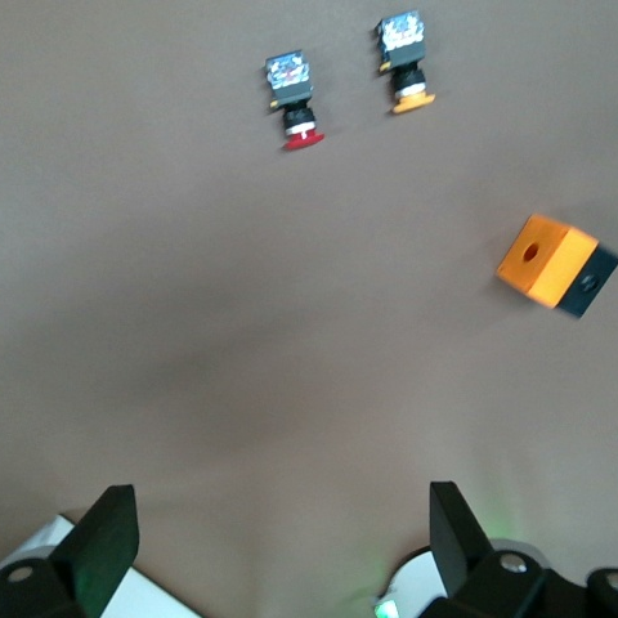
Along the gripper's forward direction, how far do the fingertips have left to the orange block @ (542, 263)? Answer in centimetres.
31.8 centimetres
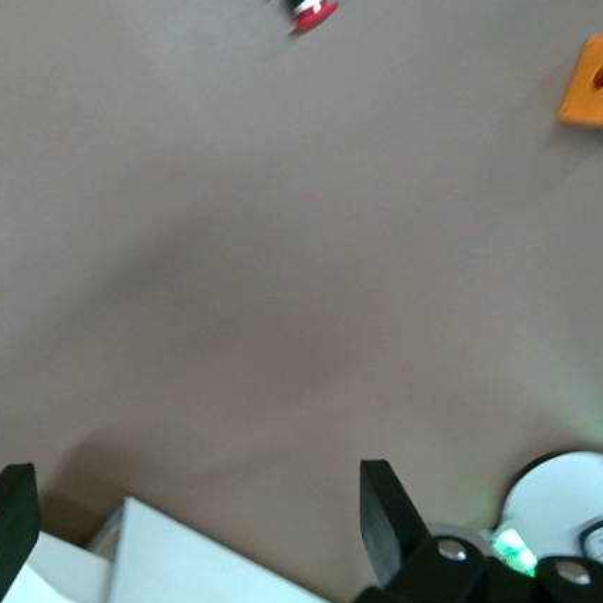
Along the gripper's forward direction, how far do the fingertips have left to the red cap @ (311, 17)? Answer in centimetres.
31.3 centimetres
